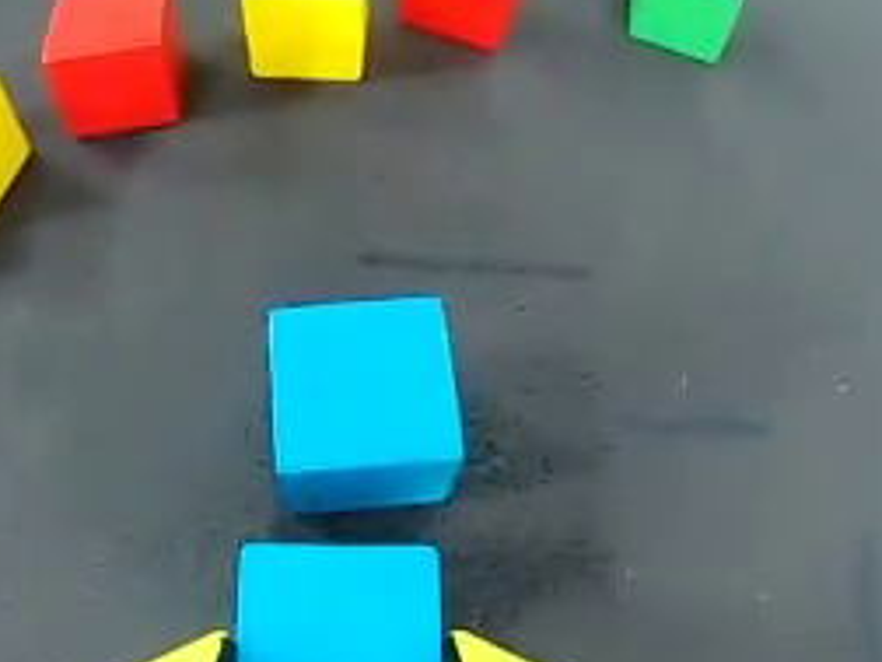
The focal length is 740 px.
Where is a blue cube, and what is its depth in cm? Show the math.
Position in the image: (337, 642)
Endpoints: (236, 646), (439, 646)
Size in the image = 439 − 236 = 203 px
Actual size ≈ 2.8 cm
Distance = focal length × actual size / size in the image = 740 × 2.8 / 203 = 10.2 cm
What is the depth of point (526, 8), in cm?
20.3
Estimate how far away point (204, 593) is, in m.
0.134
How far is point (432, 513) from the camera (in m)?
0.141
